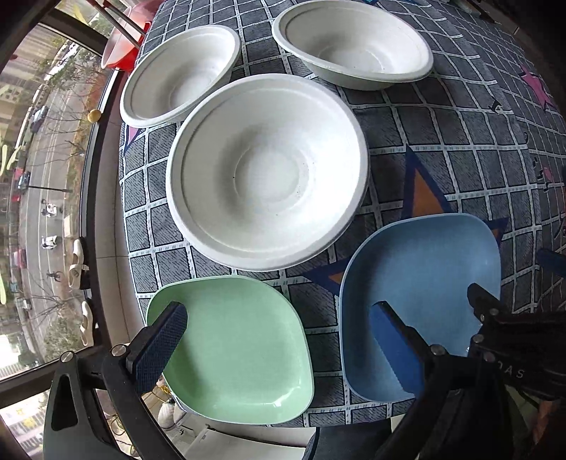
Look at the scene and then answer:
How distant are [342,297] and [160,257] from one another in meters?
0.165

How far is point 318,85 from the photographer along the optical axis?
0.116m

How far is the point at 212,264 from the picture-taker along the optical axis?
178 mm

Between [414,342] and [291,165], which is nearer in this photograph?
[414,342]

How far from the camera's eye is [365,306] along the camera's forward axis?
5.73 inches

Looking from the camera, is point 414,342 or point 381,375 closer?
point 414,342

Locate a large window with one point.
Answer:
(39, 170)

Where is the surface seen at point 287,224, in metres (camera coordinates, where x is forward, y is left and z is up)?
(0.148, -0.004, 0.010)

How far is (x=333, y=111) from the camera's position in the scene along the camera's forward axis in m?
0.117

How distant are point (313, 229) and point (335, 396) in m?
0.150

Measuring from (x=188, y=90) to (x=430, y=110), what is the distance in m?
0.239

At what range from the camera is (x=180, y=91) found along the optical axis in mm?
180

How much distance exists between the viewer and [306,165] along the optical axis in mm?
151

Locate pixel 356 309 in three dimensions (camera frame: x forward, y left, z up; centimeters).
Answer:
(14.6, -5.5, -5.1)

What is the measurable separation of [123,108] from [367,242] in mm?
251

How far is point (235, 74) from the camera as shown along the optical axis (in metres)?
0.167

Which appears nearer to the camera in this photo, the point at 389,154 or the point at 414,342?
the point at 414,342

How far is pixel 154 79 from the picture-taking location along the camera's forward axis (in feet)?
0.531
